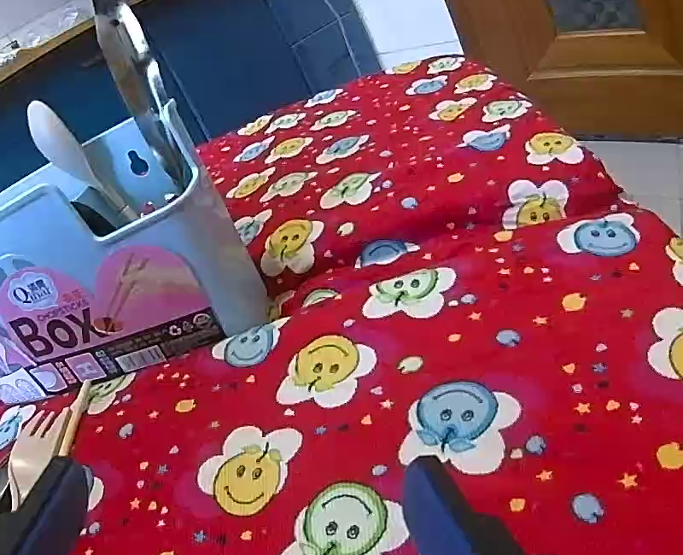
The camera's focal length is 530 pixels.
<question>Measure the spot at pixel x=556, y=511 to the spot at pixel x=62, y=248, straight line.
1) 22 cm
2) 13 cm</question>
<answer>1</answer>
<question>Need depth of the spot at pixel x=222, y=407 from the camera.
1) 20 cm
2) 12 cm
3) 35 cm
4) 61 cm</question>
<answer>1</answer>
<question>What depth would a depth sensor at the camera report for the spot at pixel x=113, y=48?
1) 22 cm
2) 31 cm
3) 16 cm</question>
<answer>1</answer>
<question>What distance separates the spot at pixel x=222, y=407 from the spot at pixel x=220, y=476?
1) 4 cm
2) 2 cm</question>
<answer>1</answer>
